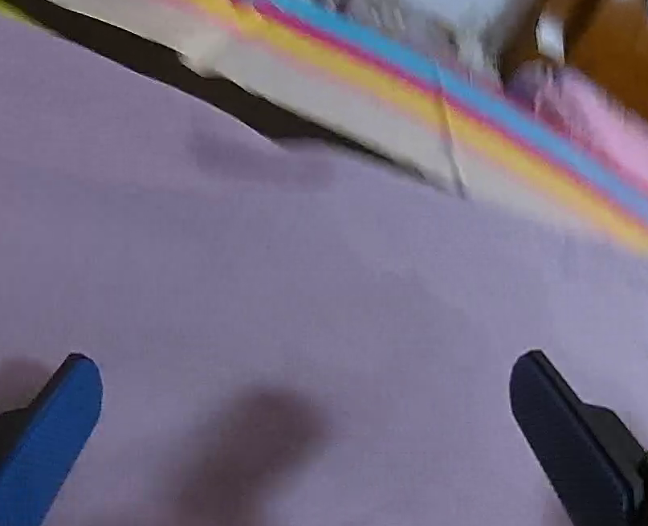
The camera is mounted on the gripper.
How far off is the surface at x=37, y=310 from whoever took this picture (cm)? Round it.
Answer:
14 centimetres
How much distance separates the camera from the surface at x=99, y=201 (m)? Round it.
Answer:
0.17 metres
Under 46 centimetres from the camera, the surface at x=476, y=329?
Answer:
yes
